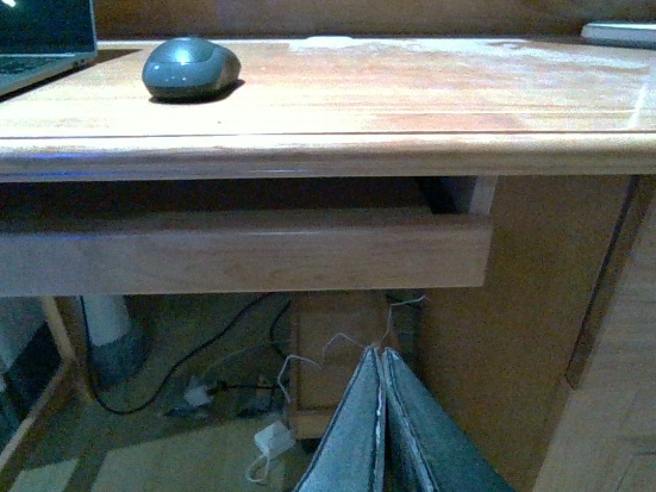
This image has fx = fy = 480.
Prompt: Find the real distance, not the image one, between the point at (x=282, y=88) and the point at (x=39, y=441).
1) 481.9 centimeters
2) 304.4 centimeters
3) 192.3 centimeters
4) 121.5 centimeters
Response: 4

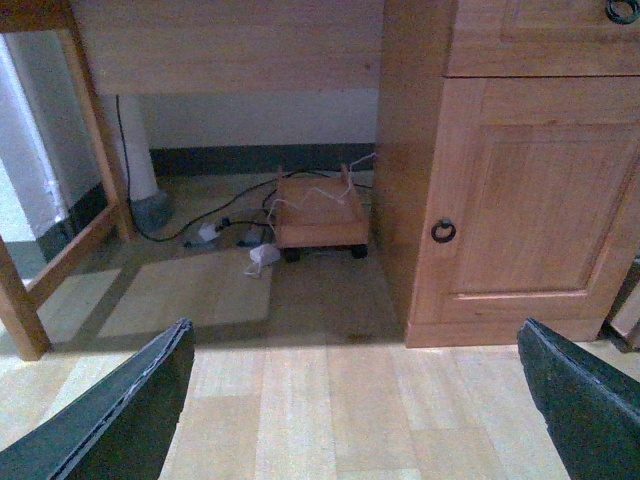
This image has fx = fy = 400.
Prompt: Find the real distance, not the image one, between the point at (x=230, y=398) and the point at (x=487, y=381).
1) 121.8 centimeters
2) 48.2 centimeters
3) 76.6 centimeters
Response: 2

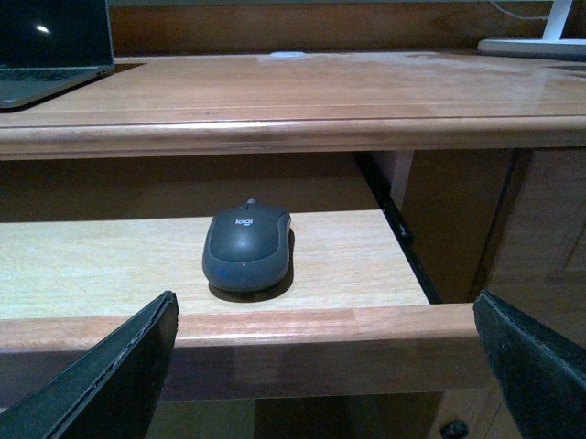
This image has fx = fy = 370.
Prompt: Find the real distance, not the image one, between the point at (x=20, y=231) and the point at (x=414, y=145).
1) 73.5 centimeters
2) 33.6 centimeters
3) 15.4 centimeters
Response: 2

